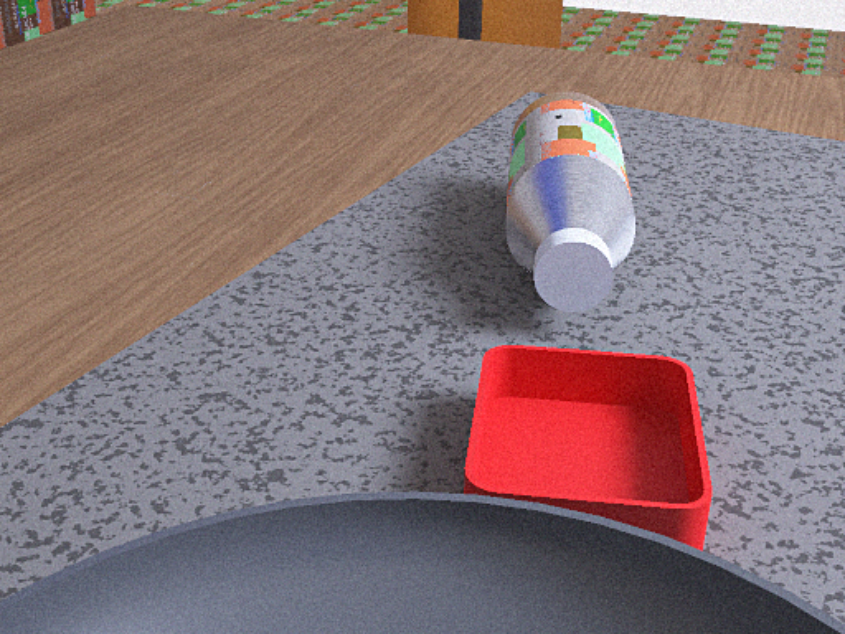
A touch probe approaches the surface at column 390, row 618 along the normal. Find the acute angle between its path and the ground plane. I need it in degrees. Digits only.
57
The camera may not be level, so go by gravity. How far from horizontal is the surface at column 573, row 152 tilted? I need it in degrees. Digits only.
0
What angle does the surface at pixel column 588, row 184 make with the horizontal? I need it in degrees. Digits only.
28
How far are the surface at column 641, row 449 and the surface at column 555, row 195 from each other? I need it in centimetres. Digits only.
12.3
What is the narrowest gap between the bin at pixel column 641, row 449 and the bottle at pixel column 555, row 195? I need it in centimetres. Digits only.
4.7
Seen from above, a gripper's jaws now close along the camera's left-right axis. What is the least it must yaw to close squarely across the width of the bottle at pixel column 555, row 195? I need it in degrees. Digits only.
5
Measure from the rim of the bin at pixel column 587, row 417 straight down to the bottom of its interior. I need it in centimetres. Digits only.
2.0
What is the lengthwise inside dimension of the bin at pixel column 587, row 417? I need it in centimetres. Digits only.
8.1
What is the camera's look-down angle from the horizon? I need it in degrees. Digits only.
28
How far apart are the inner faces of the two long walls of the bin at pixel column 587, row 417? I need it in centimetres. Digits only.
6.6
